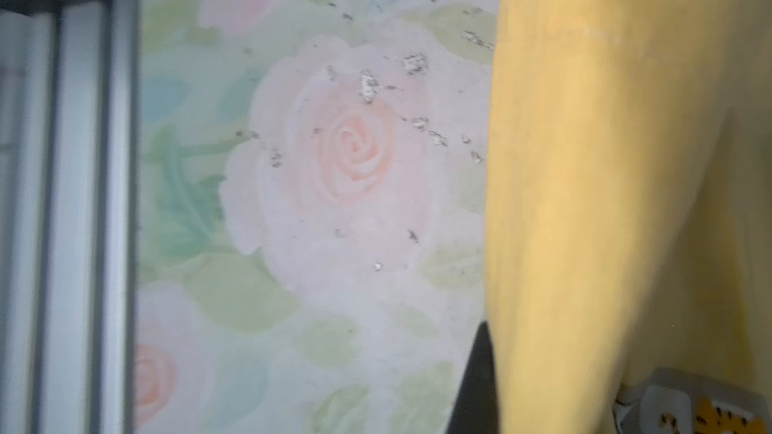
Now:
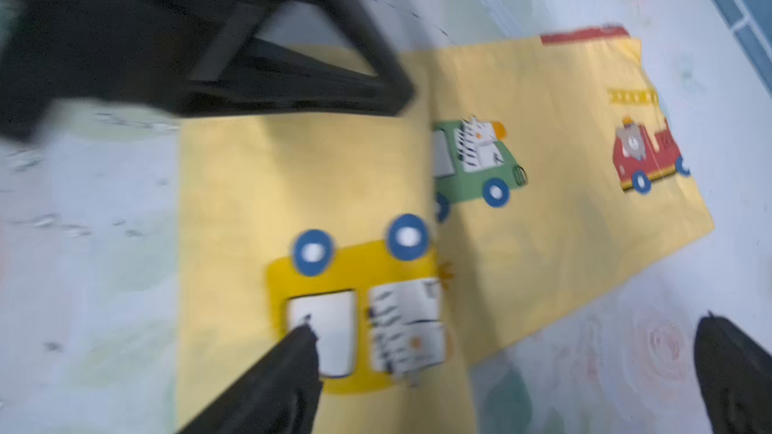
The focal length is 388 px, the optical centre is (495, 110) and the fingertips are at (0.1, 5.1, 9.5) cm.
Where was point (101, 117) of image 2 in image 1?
[467, 35]
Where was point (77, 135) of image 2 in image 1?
[448, 49]
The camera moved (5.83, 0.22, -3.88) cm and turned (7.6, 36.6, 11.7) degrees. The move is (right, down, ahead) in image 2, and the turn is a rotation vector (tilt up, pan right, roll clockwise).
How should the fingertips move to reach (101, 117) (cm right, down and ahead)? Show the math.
In image 1: (467, 35)
Lens distortion: small
Without the rotation = (467, 35) rotated by (-7.6, -36.6, -11.7) degrees = (150, 114)
Parallax in x = 150 − 101 = 49 px
Pixels from centre = 150 − 495 = -345 px
Depth = (focal length × move right − pixels from centre × move ahead) / parallax = (388 × 5.83 − (-345) × (-3.88)) / 49 = (2262.04 − 1338.6) / 49 = 923.44 / 49 = 18.8 cm
Right of the camera = (x − centre x) × depth / focal length = (101 − 495) × 18.8 / 388 = -19.1 cm
Down from the camera = (y − centre y) × depth / focal length = (117 − 110) × 18.8 / 388 = 0.3 cm
From the fingertips = (right, down, depth) − fingertips = (-19.1, 0.3, 18.8) − (0.1, 5.1, 9.5) = (-19.2, -4.8, 9.3) cm
Would closing now pinch that exact spot? no
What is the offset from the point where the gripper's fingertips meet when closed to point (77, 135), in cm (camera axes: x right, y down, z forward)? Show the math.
In image 1: (448, 49)
Lens distortion: small
Without the rotation = (448, 49) rotated by (-7.6, -36.6, -11.7) degrees = (119, 137)
Parallax in x = 119 − 77 = 42 px
Pixels from centre = 119 − 495 = -376 px
Depth = (focal length × move right − pixels from centre × move ahead) / parallax = (388 × 5.83 − (-376) × (-3.88)) / 42 = (2262.04 − 1458.88) / 42 = 803.16 / 42 = 19.1 cm
Right of the camera ≈ -20.7 cm
Down from the camera ≈ 1.1 cm
From the fingertips = (right, down, depth) − fingertips = (-20.7, 1.1, 19.1) − (0.1, 5.1, 9.5) = (-20.8, -4.0, 9.6) cm
Would closing now pinch that exact spot? no
